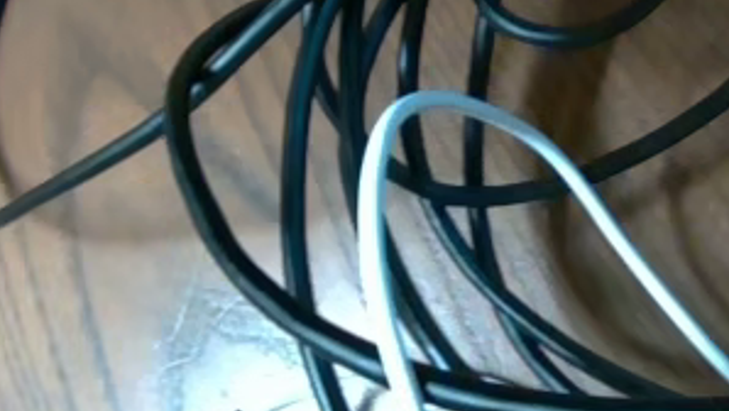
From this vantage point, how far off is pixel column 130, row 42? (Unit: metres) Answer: 0.256
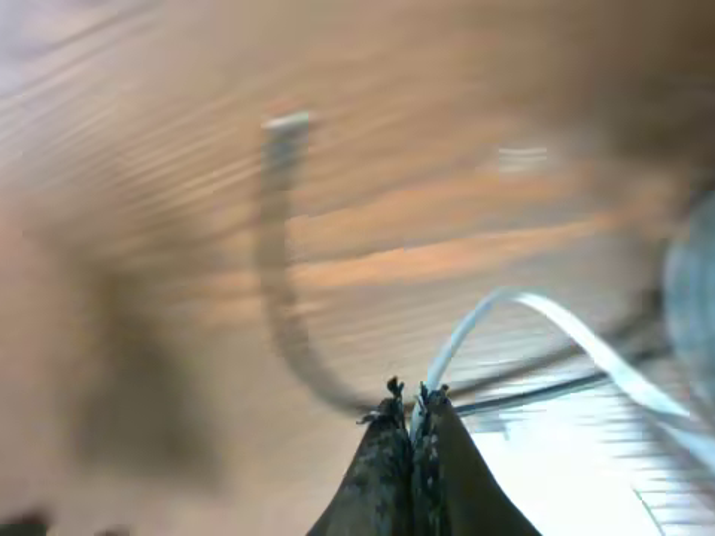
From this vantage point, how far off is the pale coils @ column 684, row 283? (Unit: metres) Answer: 0.161
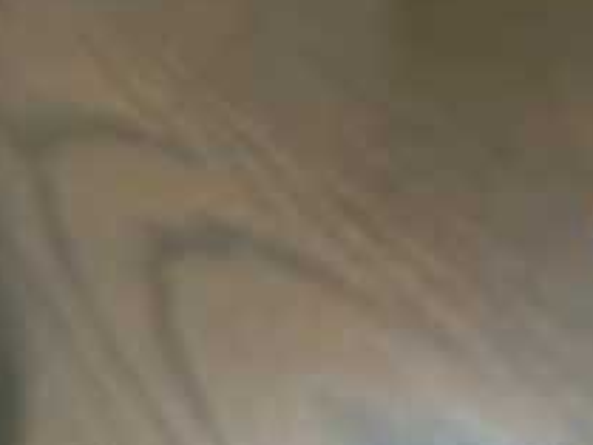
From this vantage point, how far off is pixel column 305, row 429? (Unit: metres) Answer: 0.292
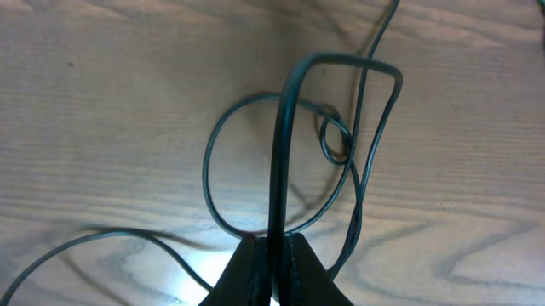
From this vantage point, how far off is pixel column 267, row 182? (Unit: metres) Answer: 0.249
